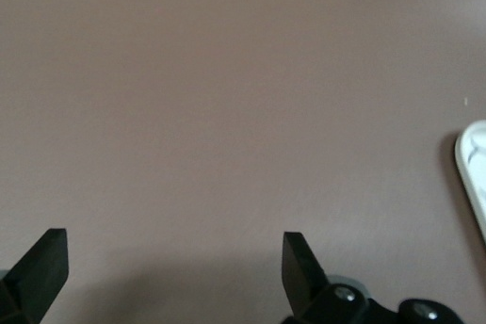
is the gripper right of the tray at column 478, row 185 No.
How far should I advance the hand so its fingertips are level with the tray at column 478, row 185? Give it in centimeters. The approach-axis offset between the TCP and the tray at column 478, row 185 is 12.5 cm.
